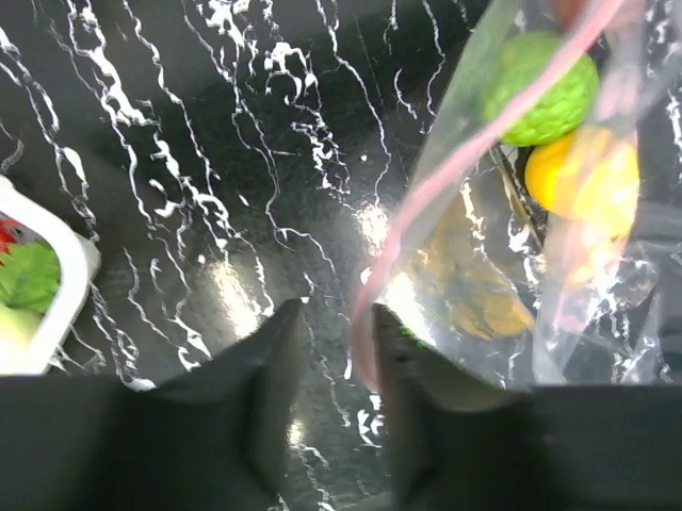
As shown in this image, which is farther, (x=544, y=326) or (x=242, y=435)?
(x=544, y=326)

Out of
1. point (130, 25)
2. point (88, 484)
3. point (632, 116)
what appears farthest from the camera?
point (632, 116)

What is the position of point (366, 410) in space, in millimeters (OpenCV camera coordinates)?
(21, 134, 366)

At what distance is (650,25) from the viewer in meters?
0.34

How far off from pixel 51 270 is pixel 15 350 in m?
0.06

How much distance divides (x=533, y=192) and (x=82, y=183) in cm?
35.1

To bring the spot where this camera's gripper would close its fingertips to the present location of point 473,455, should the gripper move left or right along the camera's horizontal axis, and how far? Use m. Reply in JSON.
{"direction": "right", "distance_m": 0.018}

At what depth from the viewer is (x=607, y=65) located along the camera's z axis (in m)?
0.34

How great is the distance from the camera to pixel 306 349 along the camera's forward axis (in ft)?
1.17

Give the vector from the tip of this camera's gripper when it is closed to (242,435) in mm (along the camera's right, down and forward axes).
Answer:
(-10, 1, -101)

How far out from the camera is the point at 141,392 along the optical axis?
33mm

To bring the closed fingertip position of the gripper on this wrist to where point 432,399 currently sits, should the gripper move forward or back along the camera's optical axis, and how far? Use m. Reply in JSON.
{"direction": "back", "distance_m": 0.084}

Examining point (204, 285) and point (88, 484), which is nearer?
point (88, 484)

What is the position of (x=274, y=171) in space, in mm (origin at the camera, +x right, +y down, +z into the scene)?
(-55, -70, 333)

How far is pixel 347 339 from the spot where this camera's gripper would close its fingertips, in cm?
21.3

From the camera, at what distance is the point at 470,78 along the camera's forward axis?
0.33 meters

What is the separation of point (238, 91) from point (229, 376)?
29.4cm

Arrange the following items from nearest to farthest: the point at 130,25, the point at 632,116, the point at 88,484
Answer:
the point at 88,484 → the point at 130,25 → the point at 632,116

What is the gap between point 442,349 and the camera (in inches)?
14.31

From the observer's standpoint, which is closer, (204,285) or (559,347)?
(204,285)

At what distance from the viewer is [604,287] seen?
36.0 centimetres

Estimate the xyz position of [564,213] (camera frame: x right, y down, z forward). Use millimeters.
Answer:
(165, -34, 306)

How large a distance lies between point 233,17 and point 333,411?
33.1 centimetres

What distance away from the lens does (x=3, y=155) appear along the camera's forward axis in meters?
0.32

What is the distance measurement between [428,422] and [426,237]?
0.974 feet

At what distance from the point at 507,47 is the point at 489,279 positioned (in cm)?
18.5

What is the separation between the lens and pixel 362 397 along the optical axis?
365 millimetres
